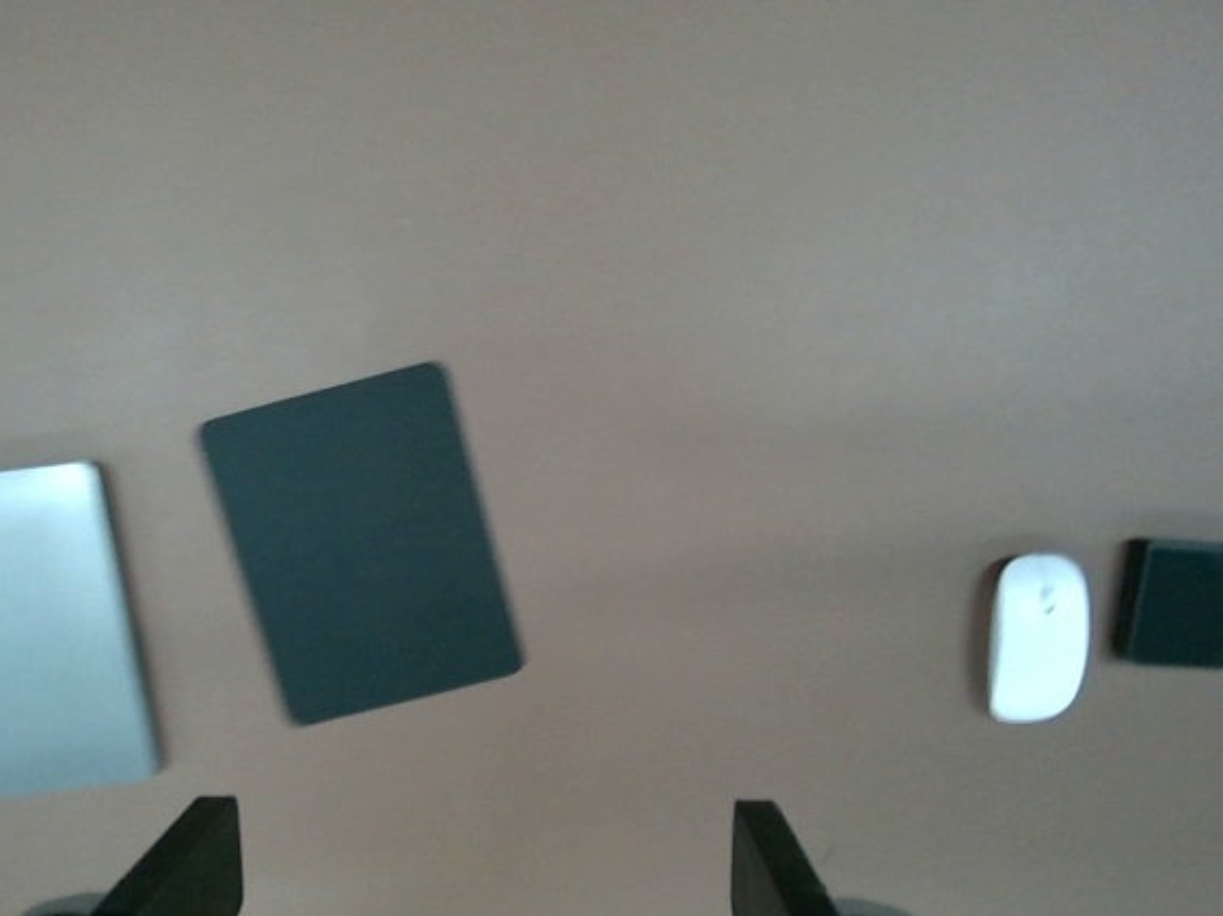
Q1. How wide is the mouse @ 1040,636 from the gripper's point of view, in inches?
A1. Roughly 2.5 inches

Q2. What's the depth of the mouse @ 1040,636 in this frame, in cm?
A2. Roughly 53.7 centimetres

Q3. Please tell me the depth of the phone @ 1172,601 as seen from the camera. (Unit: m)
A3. Roughly 0.551 metres

